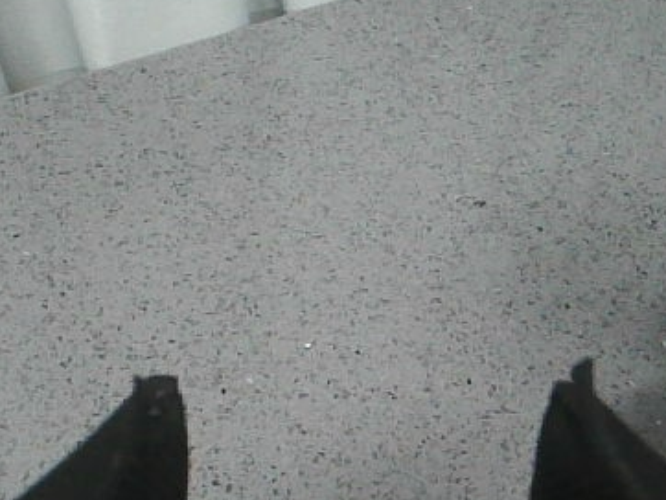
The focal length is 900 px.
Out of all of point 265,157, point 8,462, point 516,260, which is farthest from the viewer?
point 265,157

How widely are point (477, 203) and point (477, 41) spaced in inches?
4.64

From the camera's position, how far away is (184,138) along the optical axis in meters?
0.44

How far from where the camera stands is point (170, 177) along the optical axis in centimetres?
42.2

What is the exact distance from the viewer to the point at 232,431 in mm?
346

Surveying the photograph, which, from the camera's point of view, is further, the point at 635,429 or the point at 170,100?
the point at 170,100

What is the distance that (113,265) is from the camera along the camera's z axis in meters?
0.39

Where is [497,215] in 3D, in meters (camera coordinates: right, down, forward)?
(0.076, -0.016, 0.414)

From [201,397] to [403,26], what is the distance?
0.24 m

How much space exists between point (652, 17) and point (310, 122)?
215 mm

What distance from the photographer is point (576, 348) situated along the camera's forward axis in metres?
0.37

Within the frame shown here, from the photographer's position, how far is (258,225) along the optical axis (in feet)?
1.33

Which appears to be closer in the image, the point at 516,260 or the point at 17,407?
the point at 17,407

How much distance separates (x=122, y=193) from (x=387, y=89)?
14.5 centimetres

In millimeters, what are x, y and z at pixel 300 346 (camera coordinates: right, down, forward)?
(-13, 39, 369)

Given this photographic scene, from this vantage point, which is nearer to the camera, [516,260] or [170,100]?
[516,260]

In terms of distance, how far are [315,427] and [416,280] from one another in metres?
0.08

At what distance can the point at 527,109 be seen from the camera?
45.8cm

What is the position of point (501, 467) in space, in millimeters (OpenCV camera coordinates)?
(62, 80, 339)

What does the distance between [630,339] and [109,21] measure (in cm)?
28.5

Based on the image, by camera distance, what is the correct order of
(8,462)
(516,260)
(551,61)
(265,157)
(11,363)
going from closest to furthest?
(8,462) < (11,363) < (516,260) < (265,157) < (551,61)

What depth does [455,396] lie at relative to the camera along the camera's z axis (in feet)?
1.17

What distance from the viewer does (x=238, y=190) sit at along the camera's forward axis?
0.42 meters
